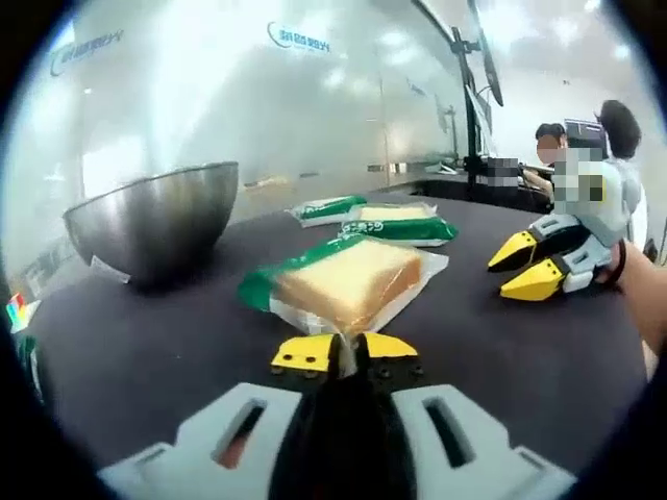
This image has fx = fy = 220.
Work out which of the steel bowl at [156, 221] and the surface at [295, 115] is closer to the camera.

The steel bowl at [156, 221]

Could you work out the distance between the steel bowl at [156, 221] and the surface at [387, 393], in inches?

8.4 in

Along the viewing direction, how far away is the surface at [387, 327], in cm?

13.9 cm

